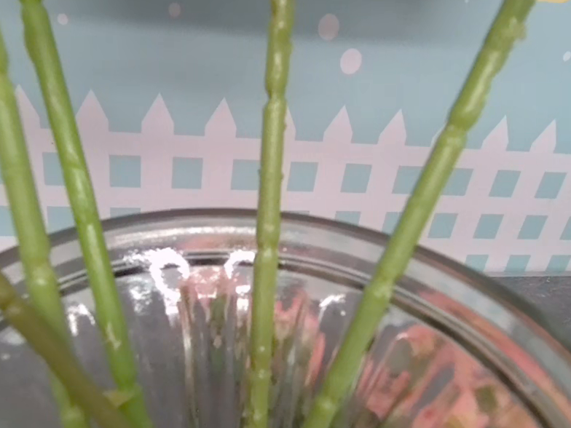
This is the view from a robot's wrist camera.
Between pixel column 253, row 144 and pixel column 491, row 194, the one more in the foreground is pixel column 253, row 144.
The z-distance from the camera to pixel column 509, row 66 is 55 centimetres.
From pixel column 509, row 66 to pixel column 502, row 247 it is 20 centimetres.
